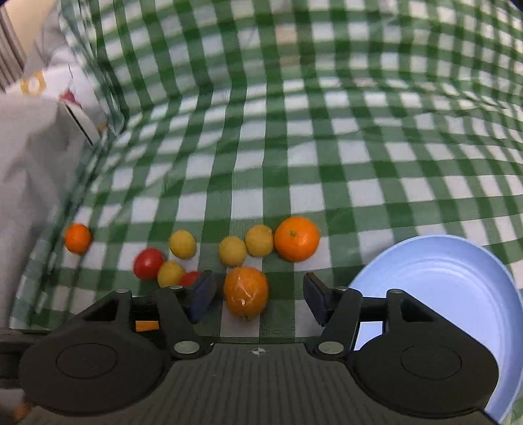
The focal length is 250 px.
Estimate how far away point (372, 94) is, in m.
0.310
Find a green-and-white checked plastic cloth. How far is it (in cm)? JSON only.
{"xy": [375, 120], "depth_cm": 28.5}
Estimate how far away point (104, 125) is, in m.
0.371
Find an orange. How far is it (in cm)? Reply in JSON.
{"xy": [296, 238], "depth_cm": 19.6}
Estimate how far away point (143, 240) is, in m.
0.243
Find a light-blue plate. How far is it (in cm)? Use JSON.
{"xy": [454, 276], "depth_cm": 15.9}
